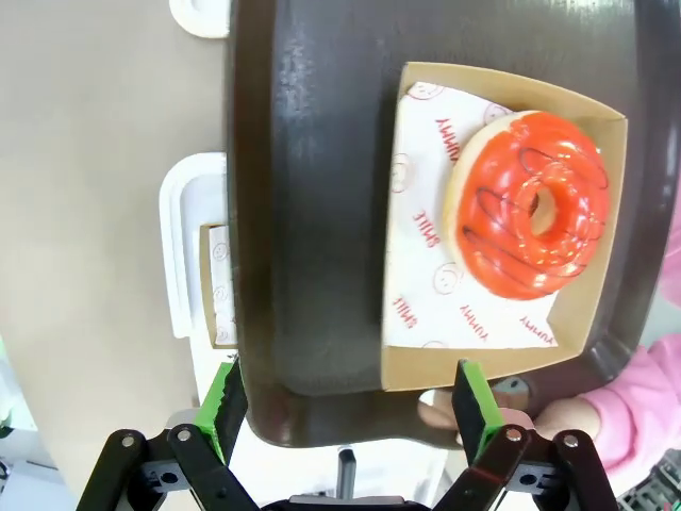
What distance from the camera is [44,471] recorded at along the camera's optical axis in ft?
4.650

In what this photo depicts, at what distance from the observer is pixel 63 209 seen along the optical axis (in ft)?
1.048

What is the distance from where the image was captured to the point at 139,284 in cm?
36.6

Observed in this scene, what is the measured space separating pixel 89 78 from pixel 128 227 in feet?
0.513

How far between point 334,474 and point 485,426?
0.478 m

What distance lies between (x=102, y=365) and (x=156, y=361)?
2.84 inches

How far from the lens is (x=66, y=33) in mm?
260

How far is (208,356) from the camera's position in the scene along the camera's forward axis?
0.385 m

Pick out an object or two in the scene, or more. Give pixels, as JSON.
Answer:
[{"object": "cardboard carton", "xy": [500, 351]}]

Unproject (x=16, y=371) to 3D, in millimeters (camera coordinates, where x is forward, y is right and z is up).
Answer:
(358, -419, -138)

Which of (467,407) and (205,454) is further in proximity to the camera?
(467,407)

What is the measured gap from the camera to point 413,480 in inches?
22.50

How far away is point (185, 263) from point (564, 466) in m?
0.345

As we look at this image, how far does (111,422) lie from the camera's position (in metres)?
0.412

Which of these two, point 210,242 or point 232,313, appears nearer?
point 210,242

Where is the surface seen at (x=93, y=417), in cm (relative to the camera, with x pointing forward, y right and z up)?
(40.3, -32.4, -20.1)

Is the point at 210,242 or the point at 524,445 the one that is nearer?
the point at 524,445

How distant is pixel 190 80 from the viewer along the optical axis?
12.30 inches
